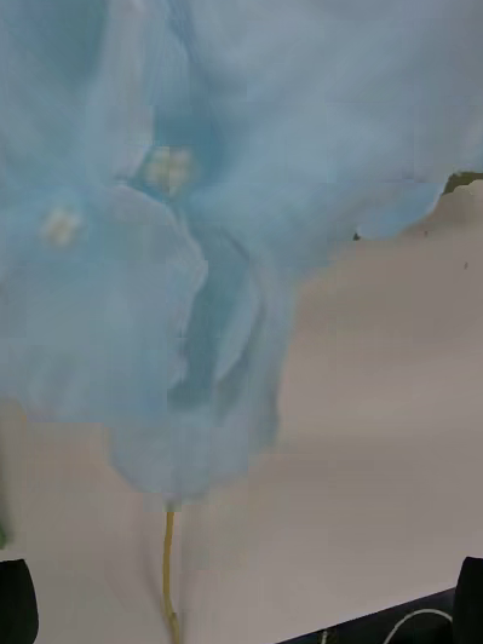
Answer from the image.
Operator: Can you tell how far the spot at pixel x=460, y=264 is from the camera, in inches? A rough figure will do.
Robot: 7
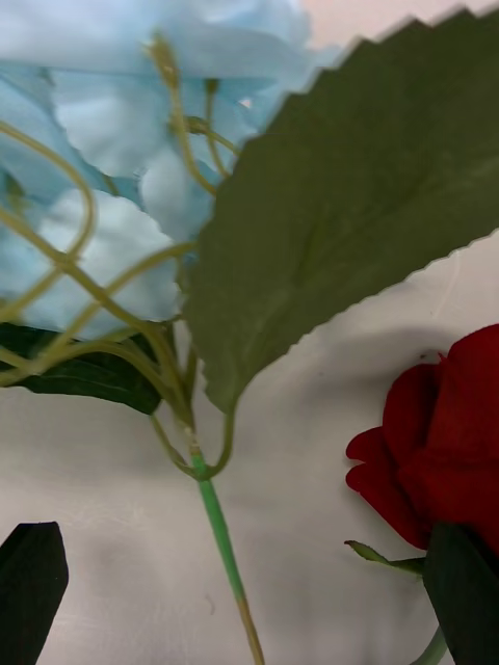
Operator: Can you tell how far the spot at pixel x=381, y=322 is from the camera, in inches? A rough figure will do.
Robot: 6
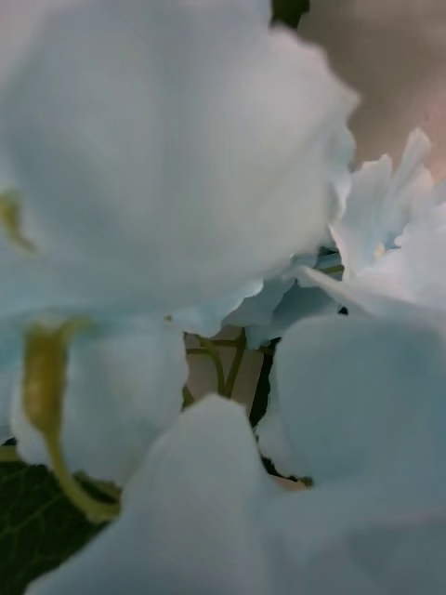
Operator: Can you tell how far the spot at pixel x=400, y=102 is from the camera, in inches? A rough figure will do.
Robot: 4
